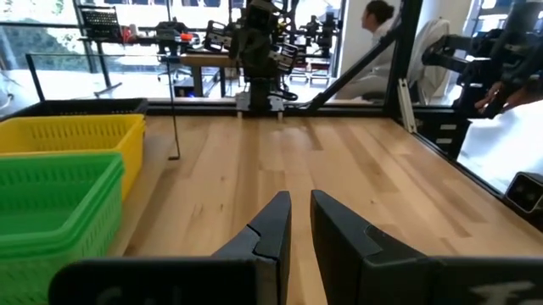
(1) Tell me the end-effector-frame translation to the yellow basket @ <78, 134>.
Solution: left by 269 mm, then down by 41 mm, then forward by 249 mm
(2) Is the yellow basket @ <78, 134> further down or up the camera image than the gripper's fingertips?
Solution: up
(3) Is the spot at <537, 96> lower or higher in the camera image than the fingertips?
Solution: higher
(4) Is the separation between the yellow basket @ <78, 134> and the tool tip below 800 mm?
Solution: yep
